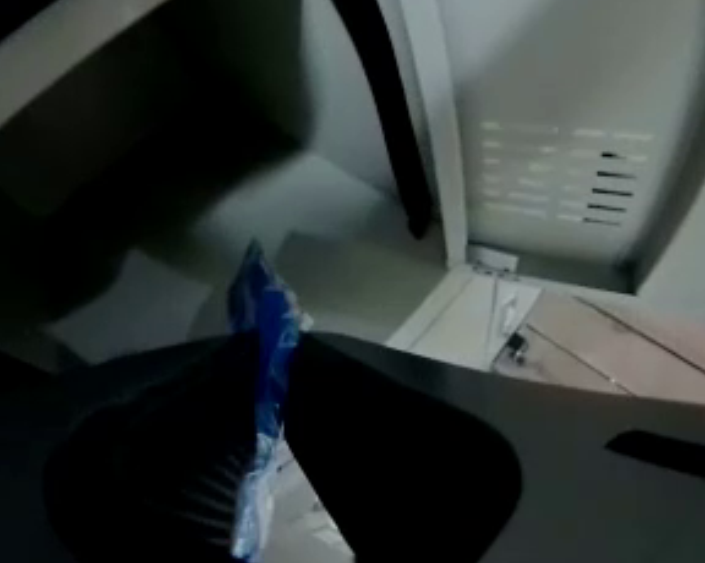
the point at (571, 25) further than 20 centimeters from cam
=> no
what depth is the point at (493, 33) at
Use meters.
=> The camera is 0.105 meters from the point at (493, 33).
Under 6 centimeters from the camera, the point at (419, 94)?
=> no
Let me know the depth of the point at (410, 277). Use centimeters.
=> Maybe 24.7 centimeters.
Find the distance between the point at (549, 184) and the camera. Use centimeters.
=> About 15.5 centimeters from the camera.
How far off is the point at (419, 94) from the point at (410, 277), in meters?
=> The distance is about 0.132 meters.
